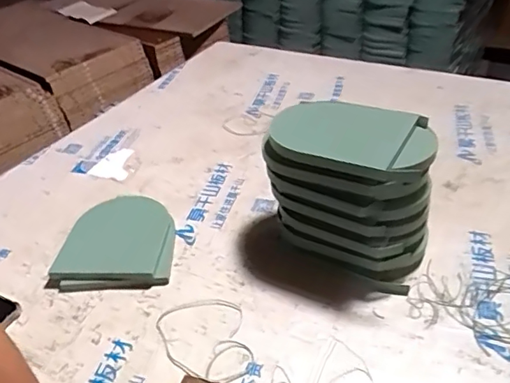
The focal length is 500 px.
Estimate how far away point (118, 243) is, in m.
0.73
